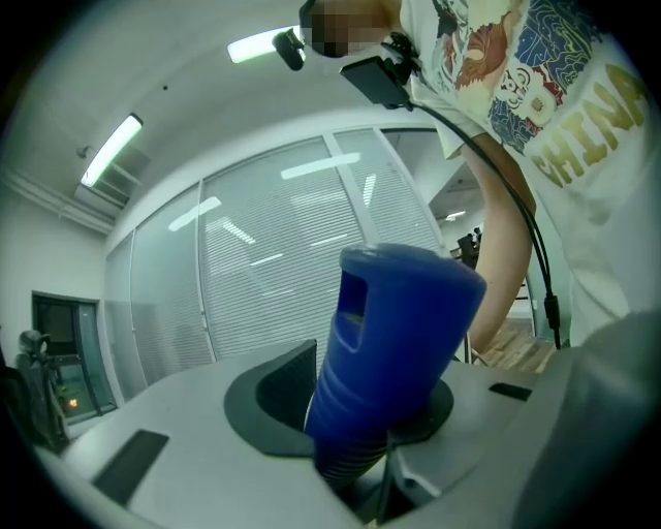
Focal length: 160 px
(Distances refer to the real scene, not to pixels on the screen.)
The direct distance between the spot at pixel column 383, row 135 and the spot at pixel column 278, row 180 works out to 40.8 inches.
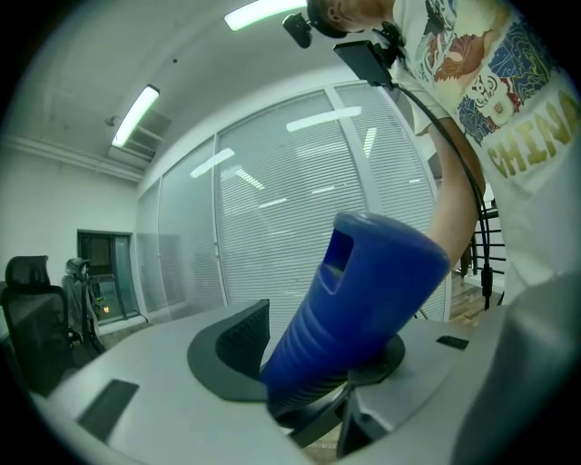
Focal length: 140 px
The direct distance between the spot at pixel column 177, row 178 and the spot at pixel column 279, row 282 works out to 71.0 inches.
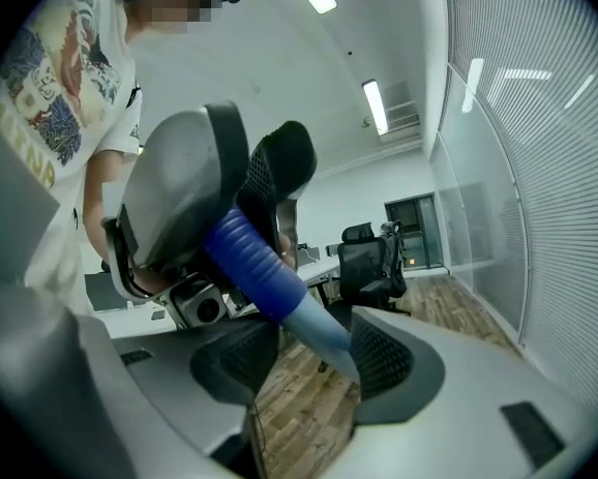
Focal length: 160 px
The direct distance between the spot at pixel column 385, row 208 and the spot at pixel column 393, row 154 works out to 53.0 inches.
